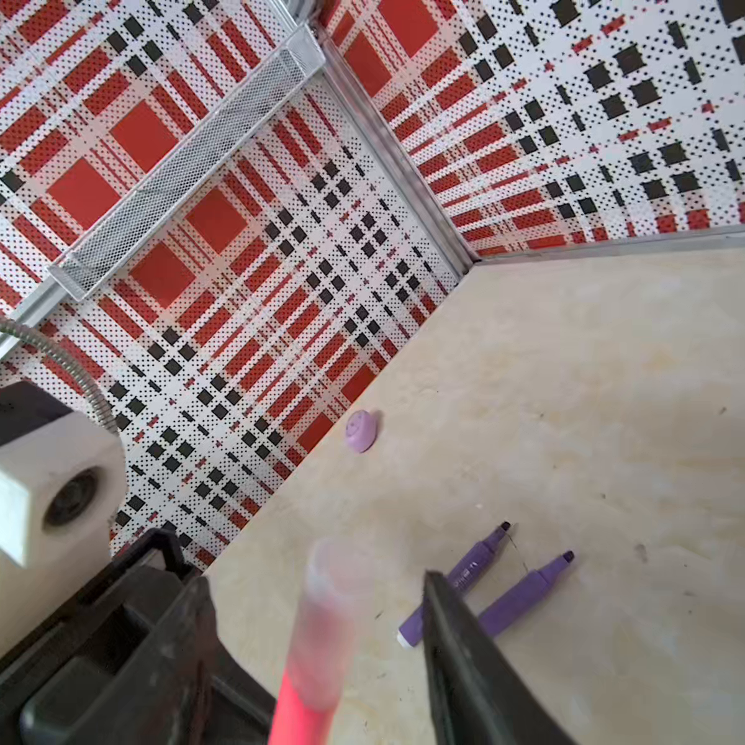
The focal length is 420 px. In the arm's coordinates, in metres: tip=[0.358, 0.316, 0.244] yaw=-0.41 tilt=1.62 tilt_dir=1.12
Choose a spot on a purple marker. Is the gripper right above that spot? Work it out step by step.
Purple marker: at (477, 560)
Going straight down, the gripper lands at: (320, 604)
Error right in the picture ≈ -0.015 m, ignoring height (the point only appears right of the landing spot because of the viewpoint)
Error up in the picture ≈ 0.183 m
Picture right, in the arm's axes = (cos(yaw), sin(yaw)) = (cos(-0.41), sin(-0.41)) = (0.917, -0.399)
Picture up, in the arm's axes = (-sin(yaw), cos(yaw)) = (0.399, 0.917)
Move = error right · picture right + error up · picture up = -0.015 · (0.917, -0.399) + 0.183 · (0.399, 0.917) = (0.059, 0.174) m
New position = tip + move = (0.358, 0.316) + (0.059, 0.174) = (0.417, 0.490) m
Length of the move = √(0.059² + 0.174²) = 0.184 m
Lined up (within 0.02 m)? 0.184 ≥ 0.02, so no
